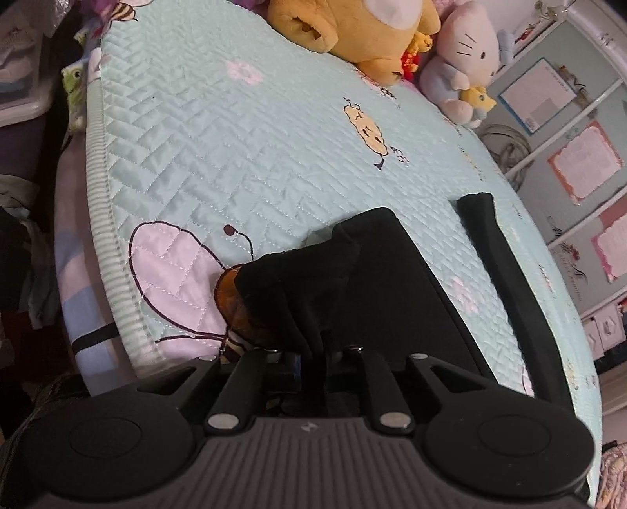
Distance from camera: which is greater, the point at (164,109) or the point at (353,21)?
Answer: point at (353,21)
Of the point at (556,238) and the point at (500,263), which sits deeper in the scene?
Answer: point at (556,238)
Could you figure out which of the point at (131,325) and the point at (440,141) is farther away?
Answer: point at (440,141)
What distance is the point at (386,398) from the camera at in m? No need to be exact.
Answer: 0.07
